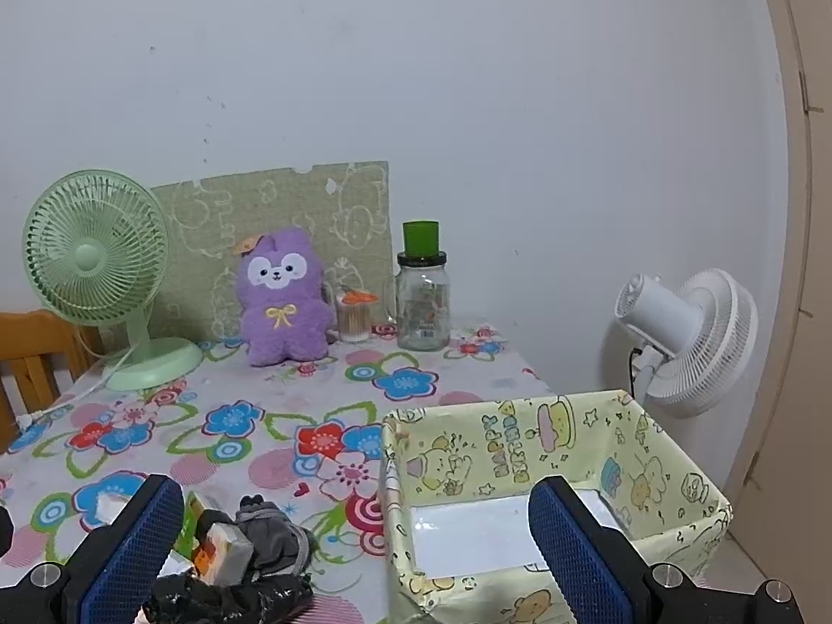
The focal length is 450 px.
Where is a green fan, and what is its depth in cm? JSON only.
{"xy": [96, 229], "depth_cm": 48.8}
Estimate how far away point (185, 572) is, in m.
0.258
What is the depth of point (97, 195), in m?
0.478
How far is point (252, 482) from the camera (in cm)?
40.4
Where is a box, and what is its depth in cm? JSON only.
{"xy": [461, 469], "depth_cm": 32.2}
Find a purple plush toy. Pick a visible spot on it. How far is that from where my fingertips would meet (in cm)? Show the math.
Where the fingertips would meet: pixel (358, 479), depth ≈ 12.9 cm
Purple plush toy: pixel (287, 318), depth ≈ 64.1 cm
Ahead = object depth - fingertip depth = 64.1 - 12.9 = 51.2 cm
Right of the fingertips ≈ -9.8 cm
Down from the fingertips ≈ -9.0 cm
Distance = sqrt(ahead^2 + right^2 + down^2) = sqrt(51.2^2 + (-9.8)^2 + (-9.0)^2) = 52.9 cm
